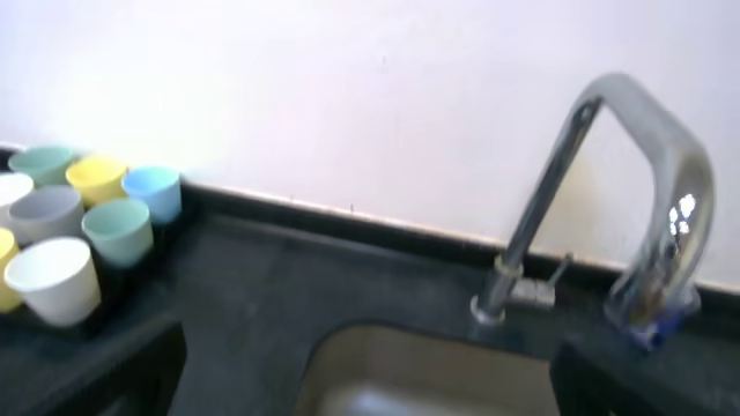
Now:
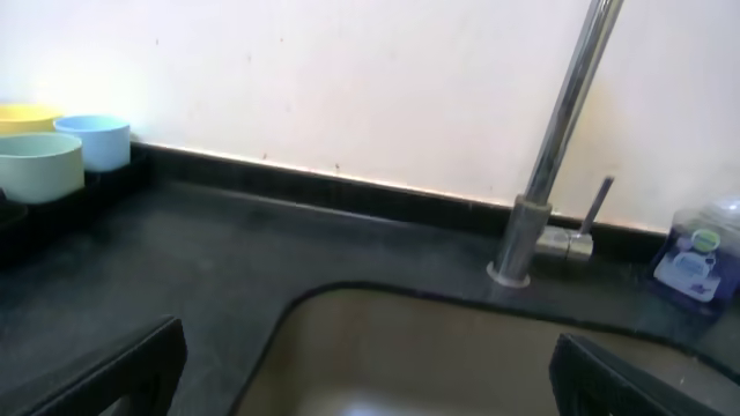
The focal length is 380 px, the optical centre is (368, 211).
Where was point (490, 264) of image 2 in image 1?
[474, 298]
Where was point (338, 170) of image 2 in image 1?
[352, 208]
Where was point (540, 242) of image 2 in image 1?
[512, 293]
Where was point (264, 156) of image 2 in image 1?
[291, 196]
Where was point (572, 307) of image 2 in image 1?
[534, 343]
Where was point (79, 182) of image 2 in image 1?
[150, 240]
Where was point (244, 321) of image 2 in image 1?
[284, 361]
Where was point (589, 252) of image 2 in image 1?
[552, 301]
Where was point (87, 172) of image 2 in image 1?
[154, 227]
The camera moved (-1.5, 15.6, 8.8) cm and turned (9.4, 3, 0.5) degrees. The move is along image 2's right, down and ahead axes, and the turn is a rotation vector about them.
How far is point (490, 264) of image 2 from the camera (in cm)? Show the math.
Same point in image 1: (474, 298)
Lens distortion: small
Without the rotation = (474, 298) rotated by (-9.4, -3, -0.5) degrees = (459, 364)
Shift in y = 364 - 264 = 100 px
Pixels from centre = 364 - 211 = 153 px
Depth = (focal length · move down - pixels from centre · move ahead) / shift = (380 · 15.6 - 153 · 8.8) / 100 = (5928 - 1346.4) / 100 = 4581.6 / 100 = 45.8 cm
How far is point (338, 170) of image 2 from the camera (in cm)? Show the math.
Same point in image 1: (352, 208)
Lens distortion: small
Without the rotation = (352, 208) rotated by (-9.4, -3, -0.5) degrees = (332, 271)
Shift in y = 271 - 170 = 101 px
Pixels from centre = 271 - 211 = 60 px
Depth = (focal length · move down - pixels from centre · move ahead) / shift = (380 · 15.6 - 60 · 8.8) / 101 = (5928 - 528) / 101 = 5400 / 101 = 53.5 cm
